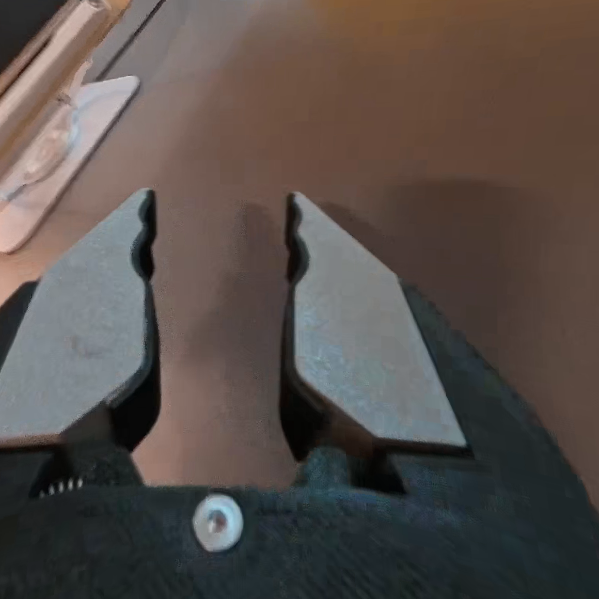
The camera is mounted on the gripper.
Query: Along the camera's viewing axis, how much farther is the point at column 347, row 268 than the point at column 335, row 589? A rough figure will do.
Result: 5 centimetres
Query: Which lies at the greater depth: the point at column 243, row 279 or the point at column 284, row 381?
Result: The point at column 243, row 279
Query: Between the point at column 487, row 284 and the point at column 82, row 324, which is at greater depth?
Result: The point at column 487, row 284
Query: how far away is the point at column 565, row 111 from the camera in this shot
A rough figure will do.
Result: 17 centimetres
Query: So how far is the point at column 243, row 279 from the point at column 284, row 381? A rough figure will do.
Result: 14 centimetres
